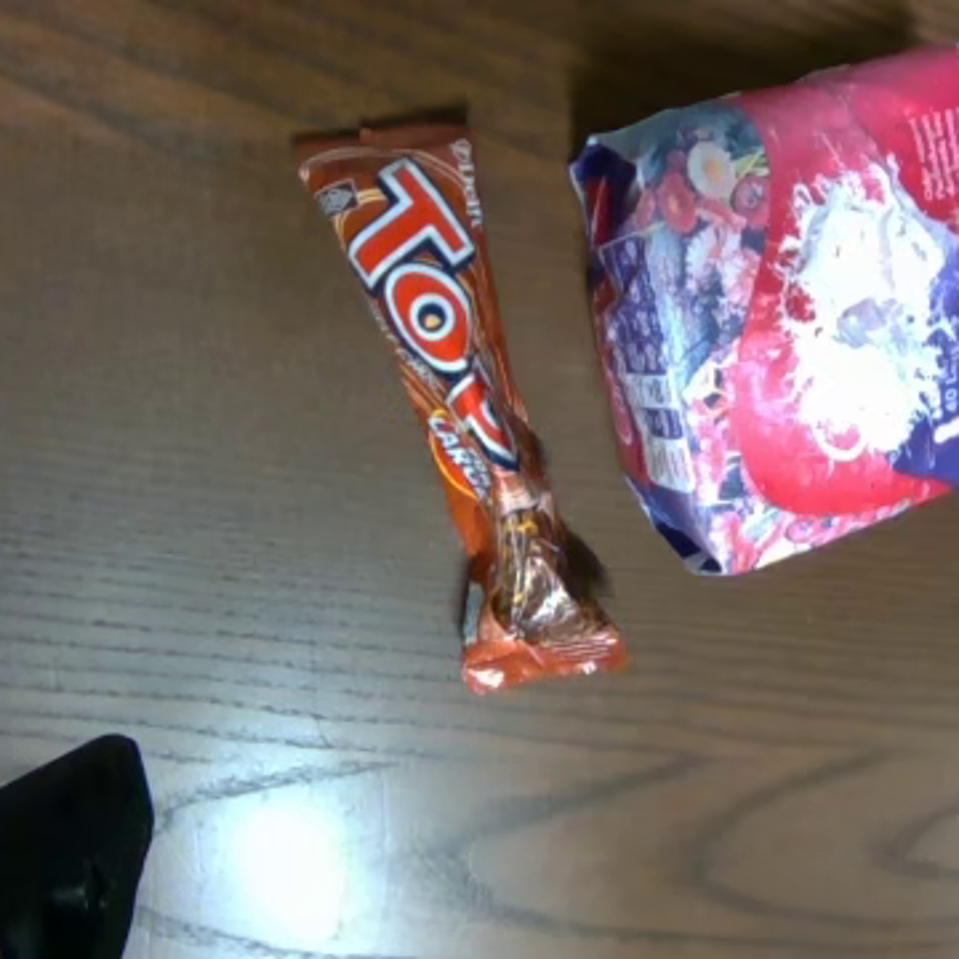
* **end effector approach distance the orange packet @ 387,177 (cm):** 17.6
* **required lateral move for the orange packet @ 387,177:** left
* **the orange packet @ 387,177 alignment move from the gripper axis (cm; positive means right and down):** -4.6, -4.3
